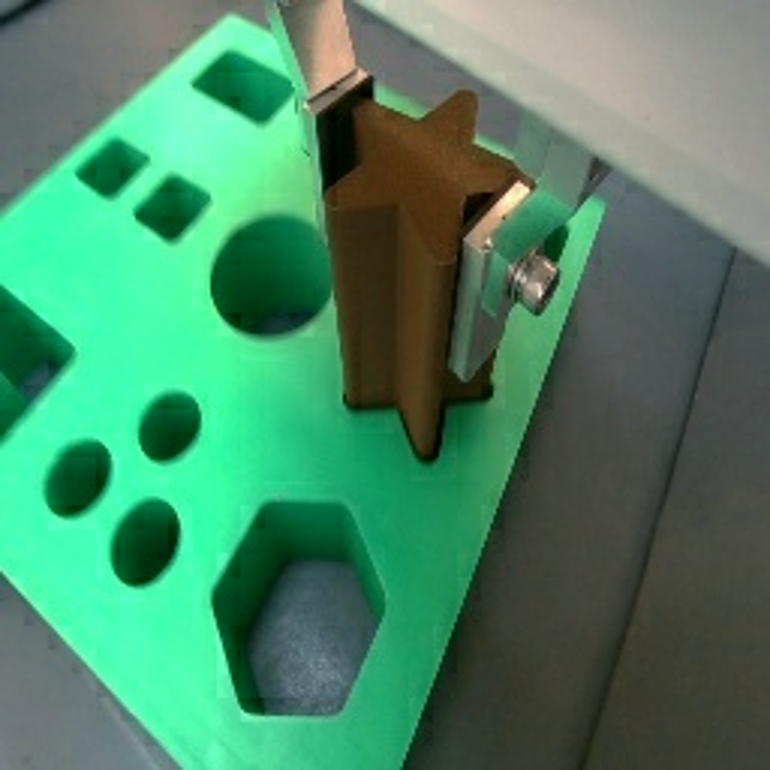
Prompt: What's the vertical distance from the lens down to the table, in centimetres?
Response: 19.9

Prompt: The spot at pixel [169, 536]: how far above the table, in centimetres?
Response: 3.0

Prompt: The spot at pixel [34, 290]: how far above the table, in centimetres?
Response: 5.2

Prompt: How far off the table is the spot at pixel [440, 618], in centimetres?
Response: 5.1

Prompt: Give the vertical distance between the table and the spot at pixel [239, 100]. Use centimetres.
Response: 2.9

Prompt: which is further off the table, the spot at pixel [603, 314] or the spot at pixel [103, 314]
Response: spot at pixel [103, 314]

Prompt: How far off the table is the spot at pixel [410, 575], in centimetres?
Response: 5.1

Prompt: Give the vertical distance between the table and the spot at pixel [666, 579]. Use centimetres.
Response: 1.9

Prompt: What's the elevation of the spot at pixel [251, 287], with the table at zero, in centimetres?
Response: 2.4

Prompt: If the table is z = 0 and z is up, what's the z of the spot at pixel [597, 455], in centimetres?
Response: 0.0

